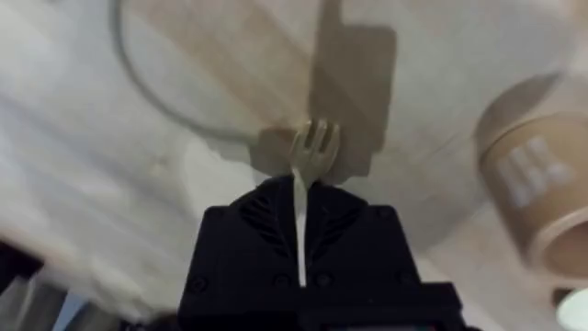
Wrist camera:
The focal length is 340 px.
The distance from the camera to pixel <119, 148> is 20.9 centimeters.
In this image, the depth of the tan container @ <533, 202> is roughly 13.9 centimeters.
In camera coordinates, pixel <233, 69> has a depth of 16.7 centimeters.
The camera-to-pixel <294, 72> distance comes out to 16.4 centimeters.
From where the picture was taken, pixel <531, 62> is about 14.8 centimeters away.
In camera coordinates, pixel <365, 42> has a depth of 15.1 centimeters.
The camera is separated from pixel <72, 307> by 35.2 centimeters.
